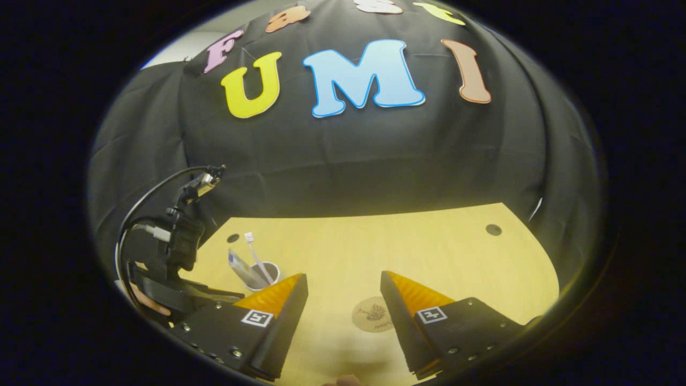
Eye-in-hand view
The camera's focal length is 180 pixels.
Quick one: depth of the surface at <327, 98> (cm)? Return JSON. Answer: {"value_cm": 47.5}
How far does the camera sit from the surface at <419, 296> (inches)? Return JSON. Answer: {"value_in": 3.7}
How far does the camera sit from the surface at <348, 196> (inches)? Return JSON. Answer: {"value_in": 24.4}
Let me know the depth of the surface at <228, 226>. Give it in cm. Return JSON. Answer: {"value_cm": 60.6}
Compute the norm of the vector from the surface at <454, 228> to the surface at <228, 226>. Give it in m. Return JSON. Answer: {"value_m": 0.828}
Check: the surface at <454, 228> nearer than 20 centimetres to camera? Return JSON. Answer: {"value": false}
